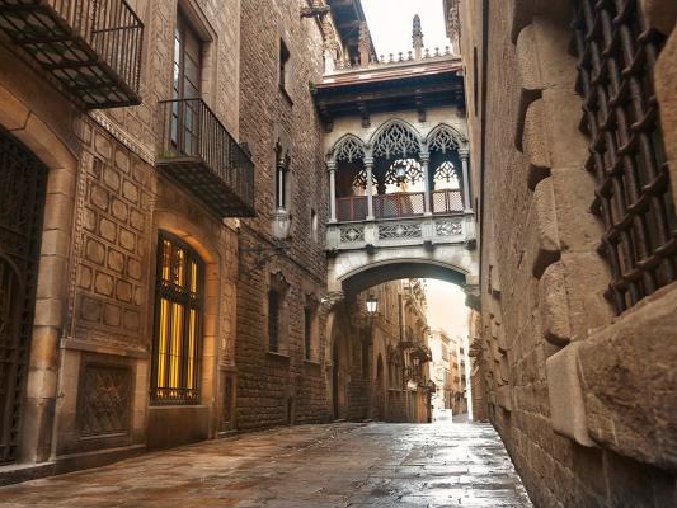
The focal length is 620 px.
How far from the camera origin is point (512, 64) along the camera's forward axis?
3.10 metres

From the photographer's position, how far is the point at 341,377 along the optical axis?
2033 centimetres

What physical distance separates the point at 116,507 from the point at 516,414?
3177 mm

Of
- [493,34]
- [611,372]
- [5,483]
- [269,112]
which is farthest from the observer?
[269,112]

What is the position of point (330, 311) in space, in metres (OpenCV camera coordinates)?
(-0.23, 1.76, 18.70)

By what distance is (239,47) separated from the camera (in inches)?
499

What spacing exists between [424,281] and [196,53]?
35.6 m

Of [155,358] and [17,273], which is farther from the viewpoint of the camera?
[155,358]

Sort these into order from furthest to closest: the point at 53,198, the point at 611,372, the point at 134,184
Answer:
the point at 134,184
the point at 53,198
the point at 611,372

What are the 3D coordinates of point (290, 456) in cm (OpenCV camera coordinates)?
(-58, 244, 743)

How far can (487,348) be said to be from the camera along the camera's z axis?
12868 millimetres

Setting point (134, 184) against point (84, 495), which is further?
point (134, 184)

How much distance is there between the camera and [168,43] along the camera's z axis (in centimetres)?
934

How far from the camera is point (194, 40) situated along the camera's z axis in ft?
35.6

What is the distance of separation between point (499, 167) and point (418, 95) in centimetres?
1452

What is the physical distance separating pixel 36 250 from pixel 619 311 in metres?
5.91

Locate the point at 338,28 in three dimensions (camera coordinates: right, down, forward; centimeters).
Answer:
(0, -905, 2472)

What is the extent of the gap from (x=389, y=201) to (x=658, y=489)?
17.7m

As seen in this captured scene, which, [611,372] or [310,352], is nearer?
[611,372]

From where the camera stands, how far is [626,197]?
1810mm

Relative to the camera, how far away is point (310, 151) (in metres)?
18.2

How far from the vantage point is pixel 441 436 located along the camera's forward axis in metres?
11.2

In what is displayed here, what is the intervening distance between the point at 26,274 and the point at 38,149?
4.27 feet
